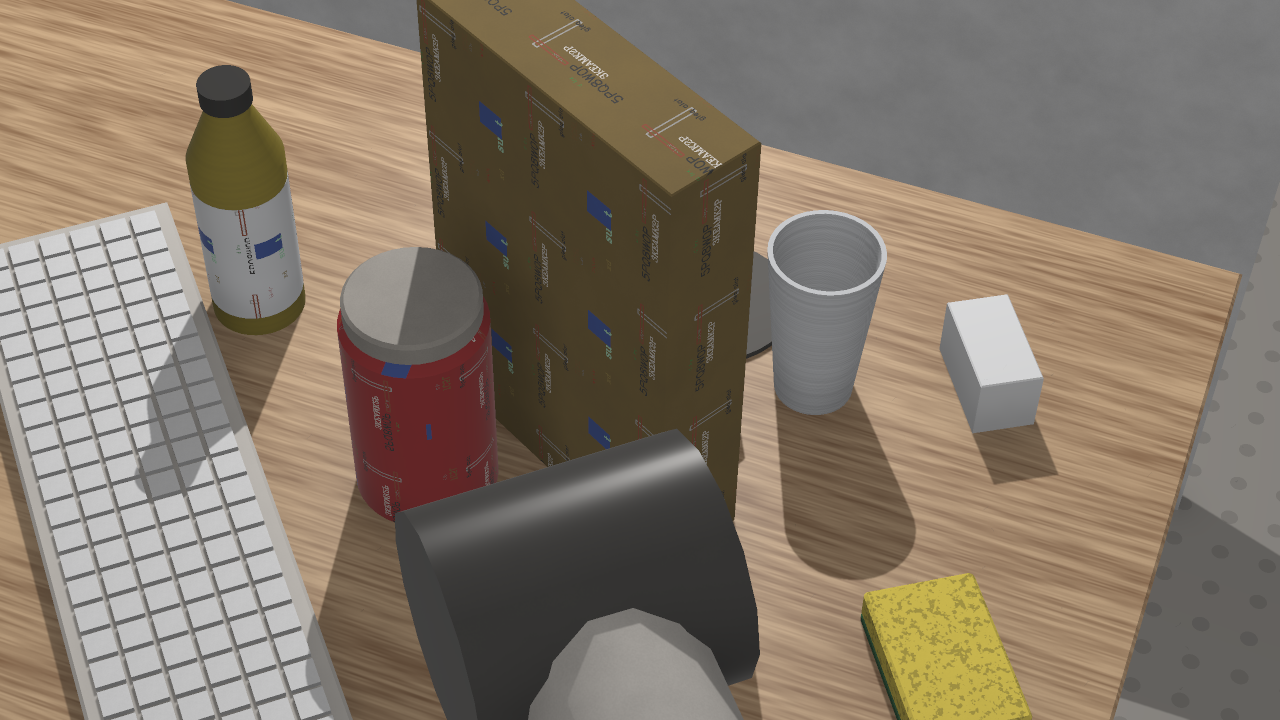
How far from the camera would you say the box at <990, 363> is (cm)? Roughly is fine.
130 cm.
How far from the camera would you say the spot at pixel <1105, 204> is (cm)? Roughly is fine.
189 cm.
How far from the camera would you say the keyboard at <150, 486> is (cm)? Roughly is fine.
126 cm.
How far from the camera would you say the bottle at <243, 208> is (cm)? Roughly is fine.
129 cm.
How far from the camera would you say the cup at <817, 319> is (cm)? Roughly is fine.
126 cm.
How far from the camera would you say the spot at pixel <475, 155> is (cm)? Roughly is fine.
117 cm.
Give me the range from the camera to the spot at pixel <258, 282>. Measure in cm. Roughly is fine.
133 cm.
